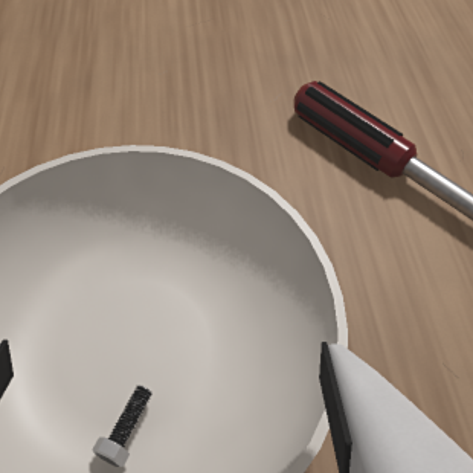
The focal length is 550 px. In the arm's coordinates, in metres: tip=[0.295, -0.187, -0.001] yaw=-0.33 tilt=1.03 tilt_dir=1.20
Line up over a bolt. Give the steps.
Bolt: pixel (122, 429)
Going straight down, the gripper lands at: (169, 416)
Gap right in the picture ≈ -0.014 m
Gap up in the picture ≈ -0.007 m
Picture right, in the arm's axes = (cos(yaw), sin(yaw)) = (cos(-0.33), sin(-0.33)) = (0.946, -0.324)
Picture up, in the arm's axes = (-sin(yaw), cos(yaw)) = (0.324, 0.946)
Move = gap right × picture right + gap up × picture up = -0.014 × (0.946, -0.324) + (-0.007) × (0.324, 0.946) = (-0.016, -0.002) m
New position = tip + move = (0.295, -0.187) + (-0.016, -0.002) = (0.279, -0.189) m
Length of the move = √((-0.016)² + (-0.002)²) = 0.016 m
Already lined up (within 0.02 m)? 0.016 < 0.02, so yes
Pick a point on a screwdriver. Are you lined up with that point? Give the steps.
Screwdriver: pixel (402, 159)
Going straight down, the gripper lands at: (169, 416)
Gap right in the picture ≈ 0.092 m
Gap up in the picture ≈ 0.105 m
Picture right, in the arm's axes = (cos(yaw), sin(yaw)) = (cos(-0.33), sin(-0.33)) = (0.946, -0.324)
Picture up, in the arm's axes = (-sin(yaw), cos(yaw)) = (0.324, 0.946)
Move = gap right × picture right + gap up × picture up = 0.092 × (0.946, -0.324) + 0.105 × (0.324, 0.946) = (0.121, 0.070) m
New position = tip + move = (0.295, -0.187) + (0.121, 0.070) = (0.416, -0.117) m
Length of the move = √(0.121² + 0.070²) = 0.140 m
Lined up (within 0.02 m)? 0.140 ≥ 0.02, so no
